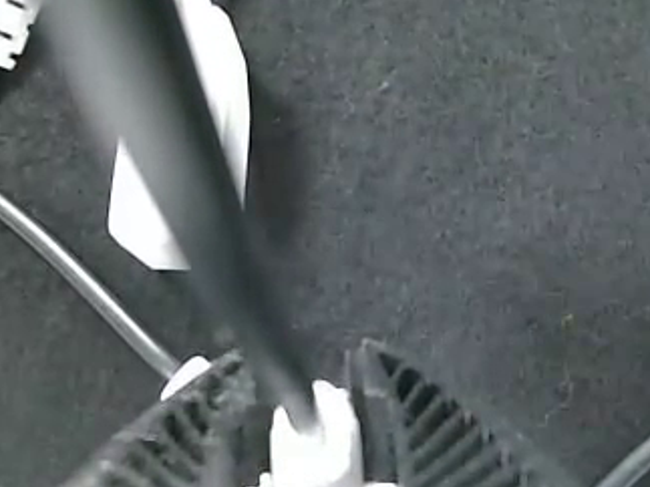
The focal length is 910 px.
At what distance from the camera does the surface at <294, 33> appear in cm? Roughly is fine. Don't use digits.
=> Twenty centimetres.
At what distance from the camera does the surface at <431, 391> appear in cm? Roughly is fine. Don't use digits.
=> Twelve centimetres.
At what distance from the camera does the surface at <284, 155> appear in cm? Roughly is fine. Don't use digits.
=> Twenty centimetres.
